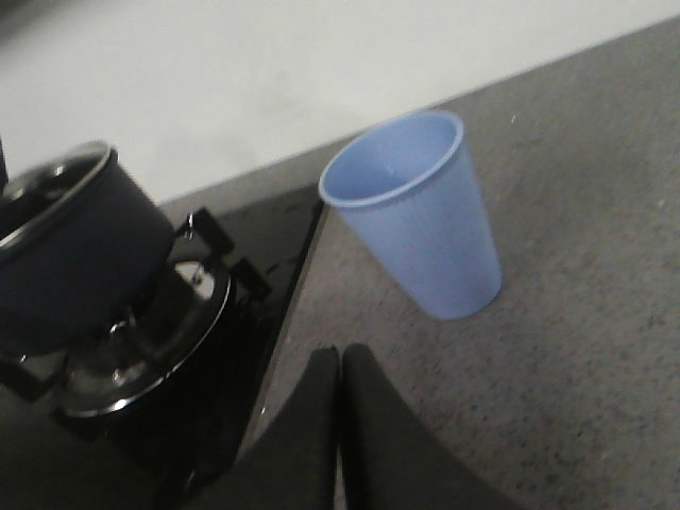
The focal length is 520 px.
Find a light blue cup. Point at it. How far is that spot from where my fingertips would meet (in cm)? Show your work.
Where the fingertips would meet: pixel (347, 385), depth ≈ 11.7 cm
Light blue cup: pixel (430, 218), depth ≈ 25.3 cm
Forward = object depth − fingertip depth = 25.3 − 11.7 = 13.6 cm
Right of the fingertips ≈ 4.1 cm
Down from the fingertips ≈ -4.4 cm
Distance = √(forward² + right² + down²) = √(13.6² + 4.1² + (-4.4)²) = 14.9 cm
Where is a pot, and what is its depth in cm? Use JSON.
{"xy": [86, 239], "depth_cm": 35.2}
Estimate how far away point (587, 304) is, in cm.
27.6
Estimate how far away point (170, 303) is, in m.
0.422
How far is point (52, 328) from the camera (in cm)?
35.9
